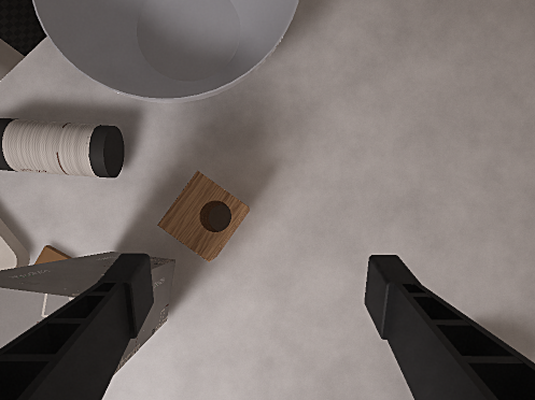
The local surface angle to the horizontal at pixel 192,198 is 0 deg.
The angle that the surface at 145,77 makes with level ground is 53 deg.
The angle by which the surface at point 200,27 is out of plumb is 90 deg.
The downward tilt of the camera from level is 85 deg.
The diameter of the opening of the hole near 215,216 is 0.032 metres.
